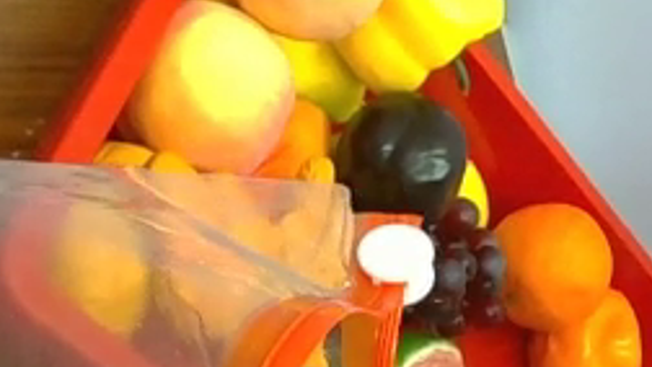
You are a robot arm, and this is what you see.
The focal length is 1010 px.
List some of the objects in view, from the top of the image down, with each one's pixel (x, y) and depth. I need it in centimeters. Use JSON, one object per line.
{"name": "orange fruit", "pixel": [306, 135], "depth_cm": 46.4}
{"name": "orange fruit", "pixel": [560, 259], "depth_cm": 57.4}
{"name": "purple grape bunch", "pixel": [469, 272], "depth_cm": 51.8}

